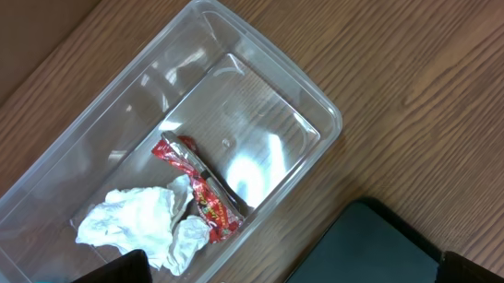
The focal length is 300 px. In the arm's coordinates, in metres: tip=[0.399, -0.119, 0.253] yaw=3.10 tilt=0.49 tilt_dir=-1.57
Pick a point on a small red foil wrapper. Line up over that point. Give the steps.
Small red foil wrapper: pixel (223, 219)
Going straight down, the gripper lands at: (297, 201)
Gap right in the picture ≈ -0.079 m
Gap up in the picture ≈ -0.020 m
Picture right, in the arm's axes = (cos(yaw), sin(yaw)) = (cos(3.10), sin(3.10)) = (-0.999, 0.042)
Picture up, in the arm's axes = (-sin(yaw), cos(yaw)) = (-0.042, -0.999)
Move = gap right × picture right + gap up × picture up = -0.079 × (-0.999, 0.042) + (-0.020) × (-0.042, -0.999) = (0.080, 0.017) m
Target = tip + move = (0.399, -0.119) + (0.080, 0.017) = (0.479, -0.102) m
Length of the move = √(0.080² + 0.017²) = 0.082 m
Lined up before moving (within 0.02 m)? 0.082 ≥ 0.02, so no
